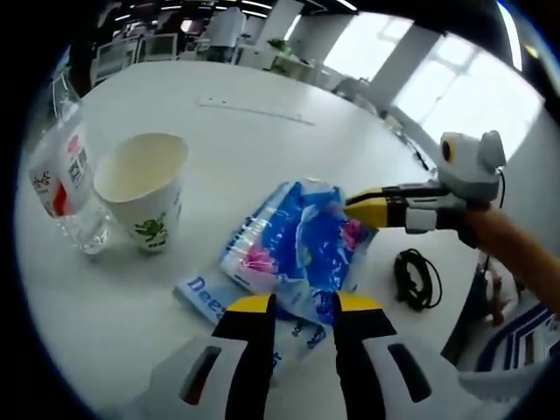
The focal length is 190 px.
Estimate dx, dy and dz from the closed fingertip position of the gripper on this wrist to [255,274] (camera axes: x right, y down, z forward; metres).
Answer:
(-0.031, -0.004, 0.014)

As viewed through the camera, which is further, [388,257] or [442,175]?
[388,257]

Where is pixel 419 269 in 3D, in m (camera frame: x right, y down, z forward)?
(0.214, 0.095, 0.265)

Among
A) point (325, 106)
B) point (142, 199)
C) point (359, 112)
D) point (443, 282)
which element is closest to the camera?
point (142, 199)

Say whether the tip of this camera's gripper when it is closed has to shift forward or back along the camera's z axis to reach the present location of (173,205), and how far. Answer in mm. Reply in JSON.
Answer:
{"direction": "back", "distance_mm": 18}

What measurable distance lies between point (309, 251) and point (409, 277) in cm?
16.2

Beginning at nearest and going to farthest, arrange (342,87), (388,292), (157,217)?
(157,217), (388,292), (342,87)

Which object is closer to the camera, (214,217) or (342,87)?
(214,217)

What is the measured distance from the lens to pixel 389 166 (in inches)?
20.13

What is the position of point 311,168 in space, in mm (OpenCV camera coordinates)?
(24, -78, 302)

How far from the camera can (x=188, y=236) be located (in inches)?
5.95

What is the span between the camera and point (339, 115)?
2.098ft

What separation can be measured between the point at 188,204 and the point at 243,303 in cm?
12.8

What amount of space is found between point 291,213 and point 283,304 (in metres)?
0.09

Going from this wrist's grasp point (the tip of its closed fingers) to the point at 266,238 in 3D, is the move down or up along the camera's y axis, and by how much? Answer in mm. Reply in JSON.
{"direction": "up", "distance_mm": 30}

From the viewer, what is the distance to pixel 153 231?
3.98 inches

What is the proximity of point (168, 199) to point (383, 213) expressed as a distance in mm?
184

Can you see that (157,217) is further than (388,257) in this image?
No

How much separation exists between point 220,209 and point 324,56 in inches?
190.27

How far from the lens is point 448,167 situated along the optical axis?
14.5 cm

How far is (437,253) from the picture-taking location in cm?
33.9

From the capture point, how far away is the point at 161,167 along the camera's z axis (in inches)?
4.52

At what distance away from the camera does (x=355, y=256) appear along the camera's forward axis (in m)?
0.21

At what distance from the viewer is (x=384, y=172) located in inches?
17.75

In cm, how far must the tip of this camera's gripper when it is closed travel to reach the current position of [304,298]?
2.2

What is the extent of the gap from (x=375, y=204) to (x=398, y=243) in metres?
0.16

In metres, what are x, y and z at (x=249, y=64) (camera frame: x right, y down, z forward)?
(-0.719, -2.275, 2.037)
